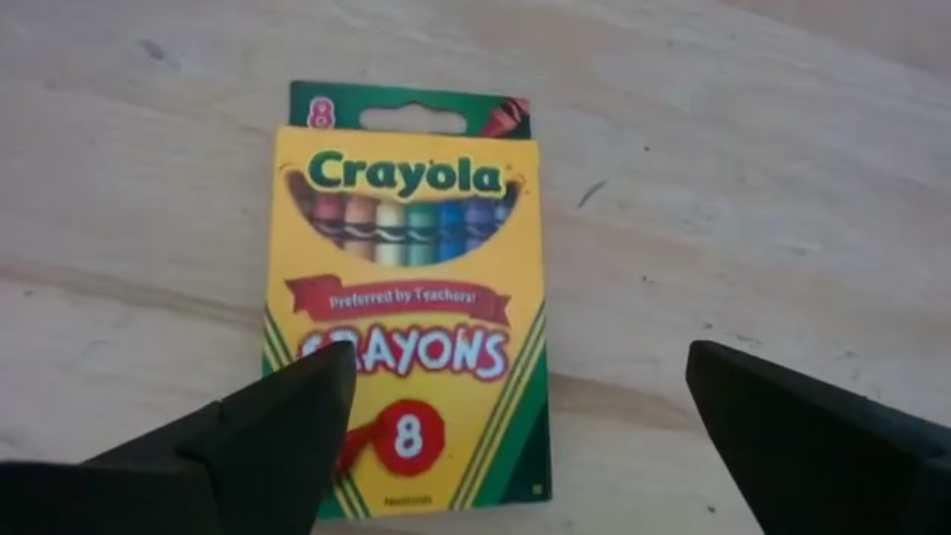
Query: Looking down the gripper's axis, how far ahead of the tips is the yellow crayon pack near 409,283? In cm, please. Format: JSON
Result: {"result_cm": 2.3}
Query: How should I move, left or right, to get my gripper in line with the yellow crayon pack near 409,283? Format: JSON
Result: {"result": "left"}
